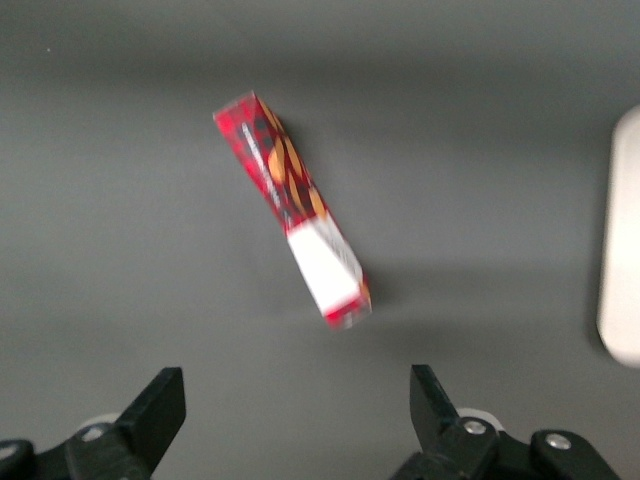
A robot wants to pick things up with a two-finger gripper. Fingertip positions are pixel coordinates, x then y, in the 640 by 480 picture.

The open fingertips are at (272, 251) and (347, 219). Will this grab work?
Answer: Yes

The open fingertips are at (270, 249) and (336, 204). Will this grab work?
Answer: Yes

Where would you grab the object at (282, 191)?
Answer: [[264, 234], [325, 190]]

